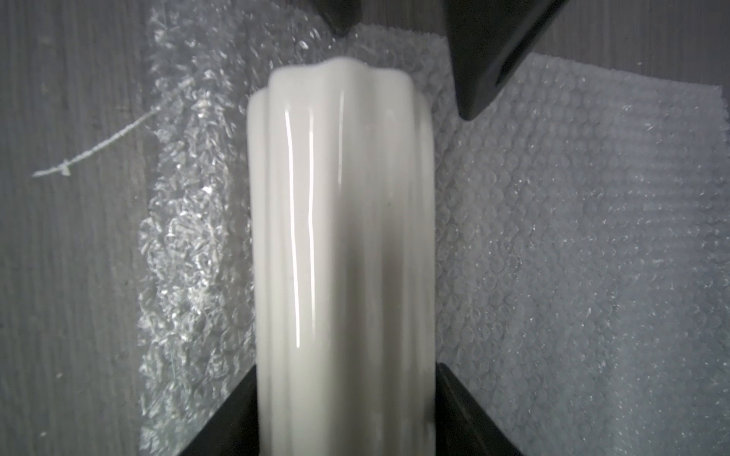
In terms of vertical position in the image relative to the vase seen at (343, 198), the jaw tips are further down.
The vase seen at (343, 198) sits 0.066 meters from the gripper's fingertips.
